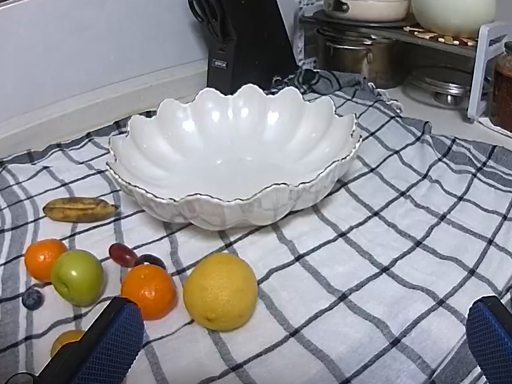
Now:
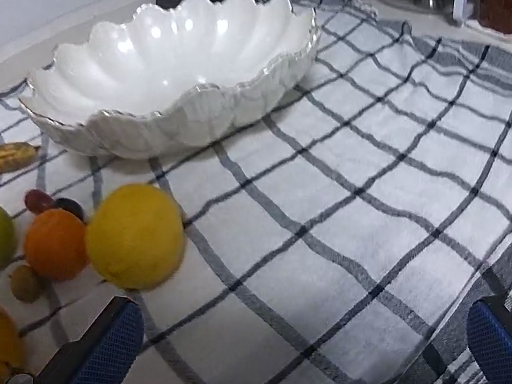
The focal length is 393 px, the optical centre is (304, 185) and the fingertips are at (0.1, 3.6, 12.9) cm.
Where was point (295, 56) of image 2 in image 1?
[343, 160]
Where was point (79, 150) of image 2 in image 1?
[159, 215]
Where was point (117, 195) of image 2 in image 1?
[210, 260]
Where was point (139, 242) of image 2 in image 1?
[232, 298]
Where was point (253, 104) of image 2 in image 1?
[309, 197]
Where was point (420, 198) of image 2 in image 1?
[431, 277]
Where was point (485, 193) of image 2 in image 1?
[479, 274]
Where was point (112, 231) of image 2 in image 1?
[211, 288]
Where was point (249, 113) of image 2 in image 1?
[304, 203]
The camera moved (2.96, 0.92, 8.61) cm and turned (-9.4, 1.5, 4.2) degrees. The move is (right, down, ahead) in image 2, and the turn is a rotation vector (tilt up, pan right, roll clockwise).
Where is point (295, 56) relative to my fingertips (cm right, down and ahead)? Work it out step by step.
In image 1: (343, 160)
Lens distortion: too large to triangulate
Depth ≈ 27.6 cm
Right of the camera ≈ -0.6 cm
Down from the camera ≈ -9.4 cm
Offset = (right, down, depth) - fingertips = (-0.6, -9.4, 27.6) - (0.1, 3.6, 12.9) = (-0.7, -13.0, 14.7) cm
If I closed now, would that point be between the fingertips? no
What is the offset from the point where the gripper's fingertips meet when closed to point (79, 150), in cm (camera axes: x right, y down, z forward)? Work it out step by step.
In image 1: (159, 215)
Lens distortion: too large to triangulate
Depth ≈ 26.4 cm
Right of the camera ≈ -17.1 cm
Down from the camera ≈ -2.6 cm
Offset = (right, down, depth) - fingertips = (-17.1, -2.6, 26.4) - (0.1, 3.6, 12.9) = (-17.2, -6.2, 13.5) cm
If I closed now, would that point be between the fingertips? no
